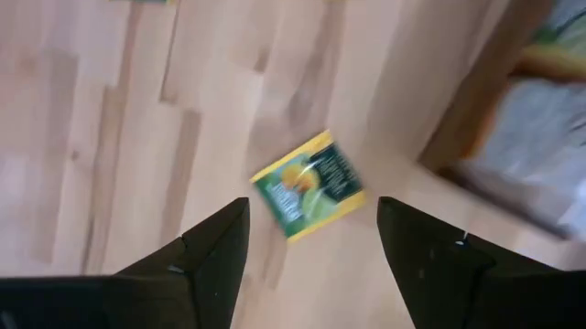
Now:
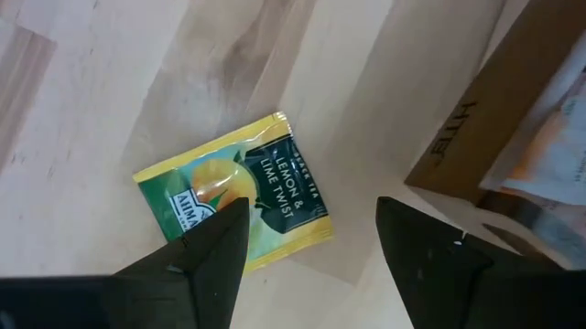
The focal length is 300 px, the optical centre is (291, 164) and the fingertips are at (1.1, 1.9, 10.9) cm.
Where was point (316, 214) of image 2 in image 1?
[356, 190]
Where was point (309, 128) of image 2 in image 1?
[345, 136]
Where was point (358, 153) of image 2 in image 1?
[380, 146]
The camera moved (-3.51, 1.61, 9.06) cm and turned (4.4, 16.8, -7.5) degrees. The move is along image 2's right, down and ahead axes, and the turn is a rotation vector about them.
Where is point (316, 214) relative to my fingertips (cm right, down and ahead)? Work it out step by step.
Match in image 1: (356, 190)
Lens distortion: small
Without the rotation = (356, 190) rotated by (-4.4, -16.8, 7.5) degrees = (262, 215)
Shift in x = 262 − 316 = -54 px
Pixels from centre = 262 − 291 = -29 px
Depth = (focal length × move right − pixels from centre × move ahead) / shift = (300 × (-3.51) − (-29) × 9.06) / (-54) = (-1053 − (-262.74)) / (-54) = -790.26 / (-54) = 14.6 cm
Right of the camera = (x − centre x) × depth / focal length = (316 − 291) × 14.6 / 300 = 1.2 cm
Down from the camera = (y − centre y) × depth / focal length = (214 − 164) × 14.6 / 300 = 2.4 cm
Offset = (right, down, depth) − fingertips = (1.2, 2.4, 14.6) − (1.1, 1.9, 10.9) = (0.1, 0.5, 3.7) cm
If I closed now, would that point be between the fingertips? no
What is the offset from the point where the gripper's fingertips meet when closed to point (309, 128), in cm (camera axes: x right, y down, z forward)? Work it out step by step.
Match in image 1: (345, 136)
Lens distortion: small
Without the rotation = (345, 136) rotated by (-4.4, -16.8, 7.5) degrees = (258, 161)
Shift in x = 258 − 309 = -51 px
Pixels from centre = 258 − 291 = -33 px
Depth = (focal length × move right − pixels from centre × move ahead) / shift = (300 × (-3.51) − (-33) × 9.06) / (-51) = (-1053 − (-298.98)) / (-51) = -754.02 / (-51) = 14.8 cm
Right of the camera = (x − centre x) × depth / focal length = (309 − 291) × 14.8 / 300 = 0.9 cm
Down from the camera = (y − centre y) × depth / focal length = (128 − 164) × 14.8 / 300 = -1.8 cm
Offset = (right, down, depth) − fingertips = (0.9, -1.8, 14.8) − (1.1, 1.9, 10.9) = (-0.2, -3.7, 3.9) cm
If I closed now, would that point be between the fingertips? no
